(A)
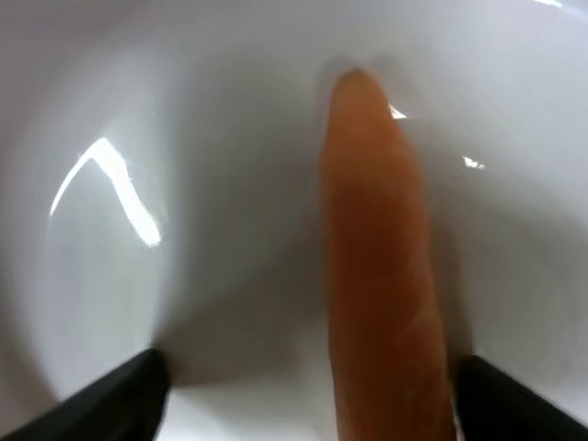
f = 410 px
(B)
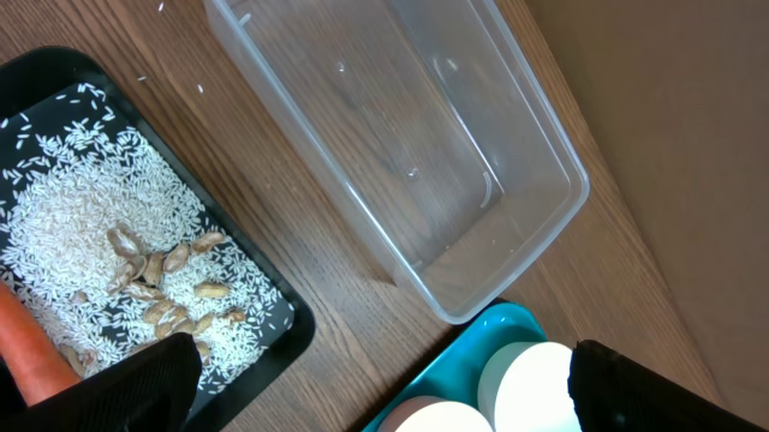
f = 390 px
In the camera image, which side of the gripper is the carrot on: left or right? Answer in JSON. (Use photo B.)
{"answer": "left"}
